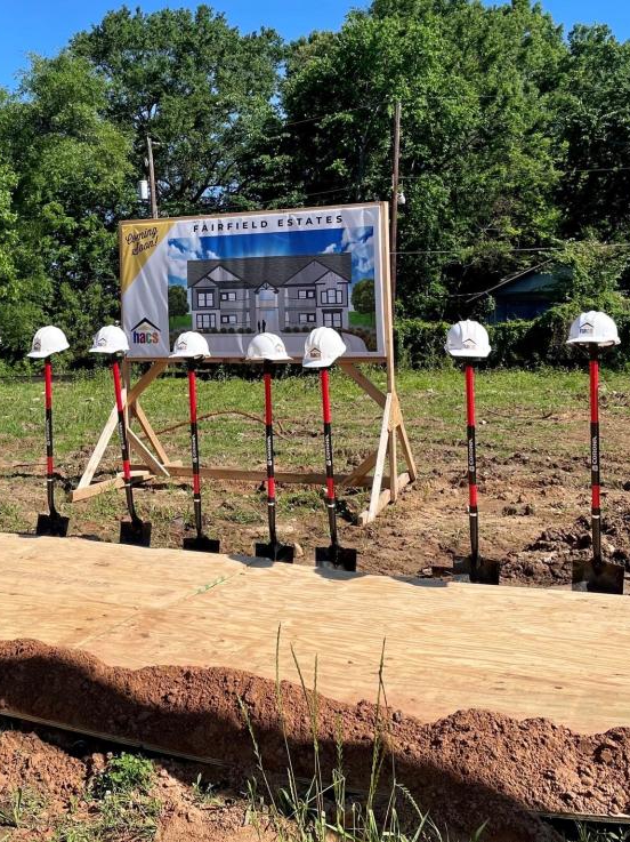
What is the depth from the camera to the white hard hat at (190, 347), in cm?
759.8
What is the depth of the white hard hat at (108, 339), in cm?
822.7
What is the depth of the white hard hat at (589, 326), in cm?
575.8
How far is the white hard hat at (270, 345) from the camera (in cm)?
678.9
